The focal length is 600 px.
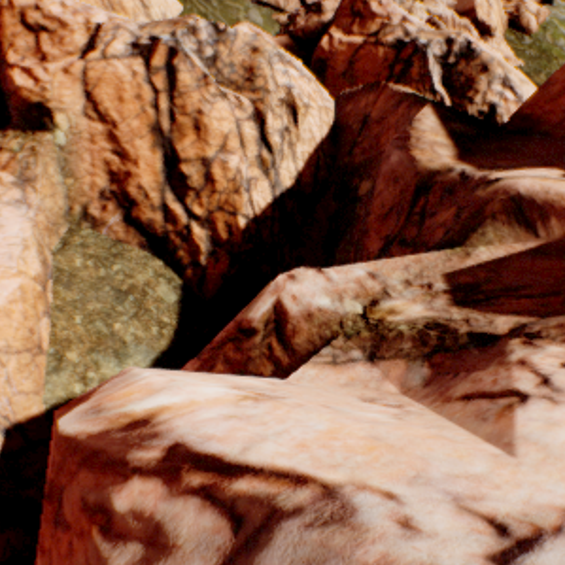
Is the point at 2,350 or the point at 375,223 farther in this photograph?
the point at 375,223

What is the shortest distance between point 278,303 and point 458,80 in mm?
19471

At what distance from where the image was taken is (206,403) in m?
6.67

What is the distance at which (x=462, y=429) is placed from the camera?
7.03 metres

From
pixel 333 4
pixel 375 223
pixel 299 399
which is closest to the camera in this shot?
pixel 299 399

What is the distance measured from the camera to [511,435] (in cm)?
630

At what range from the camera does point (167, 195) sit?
2115 centimetres

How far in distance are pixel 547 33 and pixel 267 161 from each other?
32878mm

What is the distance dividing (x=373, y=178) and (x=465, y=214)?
8.61 meters

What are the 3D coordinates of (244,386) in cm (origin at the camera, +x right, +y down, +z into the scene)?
(-44, 137, 800)

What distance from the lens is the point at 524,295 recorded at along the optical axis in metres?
11.3

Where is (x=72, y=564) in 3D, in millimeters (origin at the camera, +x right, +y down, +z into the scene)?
(-1763, 2443, 5440)

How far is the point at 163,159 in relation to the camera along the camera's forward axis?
69.6 ft

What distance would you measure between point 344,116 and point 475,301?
1628cm

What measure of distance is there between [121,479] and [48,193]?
641 inches

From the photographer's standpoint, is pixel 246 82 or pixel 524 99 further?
pixel 524 99

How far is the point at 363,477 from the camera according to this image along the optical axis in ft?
17.0

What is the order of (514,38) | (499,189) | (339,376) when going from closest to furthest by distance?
(339,376) → (499,189) → (514,38)

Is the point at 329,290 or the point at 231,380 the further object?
the point at 329,290

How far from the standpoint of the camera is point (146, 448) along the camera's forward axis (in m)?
5.78

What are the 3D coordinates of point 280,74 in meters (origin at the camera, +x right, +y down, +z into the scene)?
(0.11, -7.70, 23.25)

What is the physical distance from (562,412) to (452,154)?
13256 millimetres

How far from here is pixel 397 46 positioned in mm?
27846
